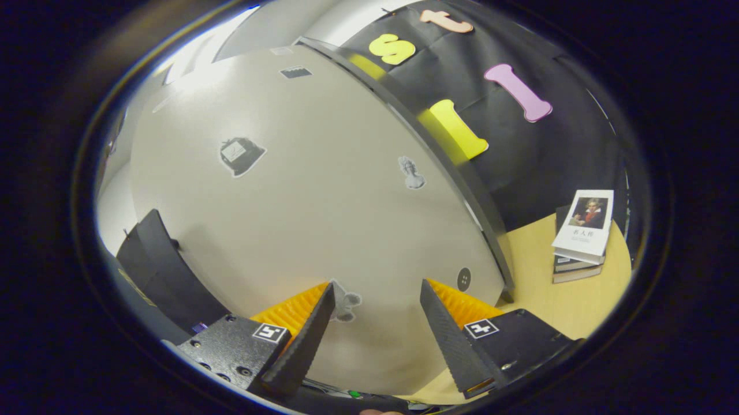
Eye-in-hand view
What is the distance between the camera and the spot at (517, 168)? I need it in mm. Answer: I'd say 467 mm.
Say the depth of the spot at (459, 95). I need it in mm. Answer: I'd say 455 mm.
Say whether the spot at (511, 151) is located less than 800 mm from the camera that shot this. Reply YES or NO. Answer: YES.
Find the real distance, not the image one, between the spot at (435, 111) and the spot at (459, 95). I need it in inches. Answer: Just about 4.9 in.
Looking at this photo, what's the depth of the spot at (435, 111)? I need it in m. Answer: That's 0.534 m.
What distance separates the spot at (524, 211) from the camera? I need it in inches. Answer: About 20.5 in from the camera.
